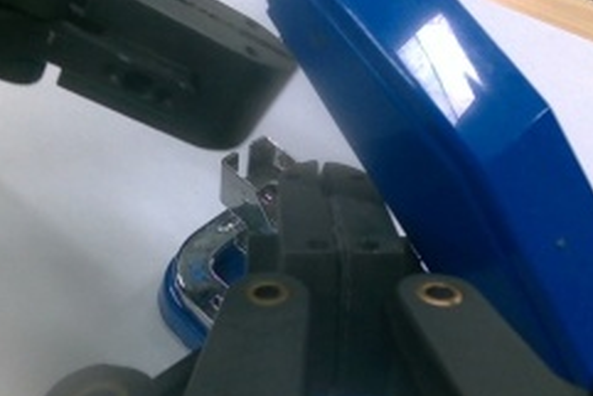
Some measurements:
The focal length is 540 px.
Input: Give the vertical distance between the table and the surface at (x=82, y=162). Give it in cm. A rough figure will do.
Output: 0 centimetres
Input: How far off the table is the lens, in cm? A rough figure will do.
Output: 13 centimetres
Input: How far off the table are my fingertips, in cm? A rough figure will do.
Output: 4 centimetres
